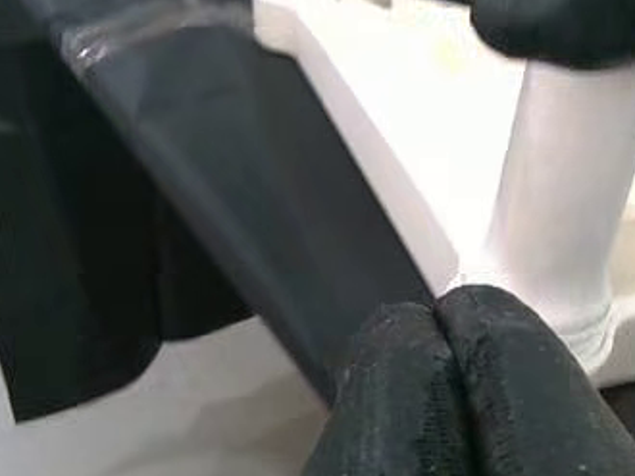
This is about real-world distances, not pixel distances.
The Euclidean distance from point [253, 68] to point [520, 108] measures 0.25 m.
The Euclidean distance from point [416, 162] to point [532, 112] measures 0.10 m.
The Euclidean distance from point [243, 54] to point [393, 68] measures 0.11 m.
In this image, the depth of point [374, 295] is roughly 0.28 m.
